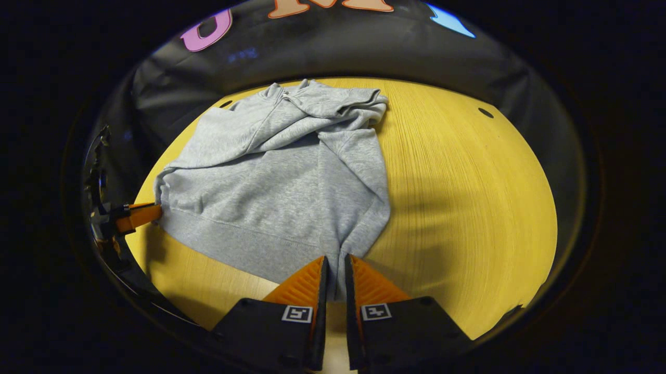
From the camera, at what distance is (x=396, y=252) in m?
0.143

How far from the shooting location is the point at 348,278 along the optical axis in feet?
0.341

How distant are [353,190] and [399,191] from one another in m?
0.055

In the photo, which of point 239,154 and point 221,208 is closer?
point 221,208

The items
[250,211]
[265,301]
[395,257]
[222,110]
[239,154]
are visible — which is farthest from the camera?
[222,110]

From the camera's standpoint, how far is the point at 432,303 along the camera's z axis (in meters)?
0.055

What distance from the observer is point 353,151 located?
19.5cm

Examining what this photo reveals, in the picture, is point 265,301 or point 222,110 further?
point 222,110

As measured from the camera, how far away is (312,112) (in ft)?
0.652

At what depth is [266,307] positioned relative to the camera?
59mm

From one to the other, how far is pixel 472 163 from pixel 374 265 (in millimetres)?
226

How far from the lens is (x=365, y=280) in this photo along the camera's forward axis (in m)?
0.098

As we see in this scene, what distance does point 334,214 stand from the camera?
0.160 metres

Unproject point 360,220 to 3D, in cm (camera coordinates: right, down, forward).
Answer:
(2.6, 3.3, 16.1)

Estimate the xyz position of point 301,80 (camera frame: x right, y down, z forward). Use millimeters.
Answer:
(-114, -439, 456)

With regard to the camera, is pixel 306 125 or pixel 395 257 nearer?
pixel 395 257

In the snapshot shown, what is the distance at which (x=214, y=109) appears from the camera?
0.307 metres

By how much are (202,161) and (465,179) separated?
16.84 inches

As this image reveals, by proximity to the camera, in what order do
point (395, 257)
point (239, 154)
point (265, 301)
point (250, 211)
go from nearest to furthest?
point (265, 301) < point (395, 257) < point (250, 211) < point (239, 154)

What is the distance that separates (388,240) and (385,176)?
8.0cm

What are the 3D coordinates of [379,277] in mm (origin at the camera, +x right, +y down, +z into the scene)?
(32, 69, 100)

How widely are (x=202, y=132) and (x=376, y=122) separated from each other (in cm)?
35.5

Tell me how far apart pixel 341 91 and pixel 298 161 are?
209 mm
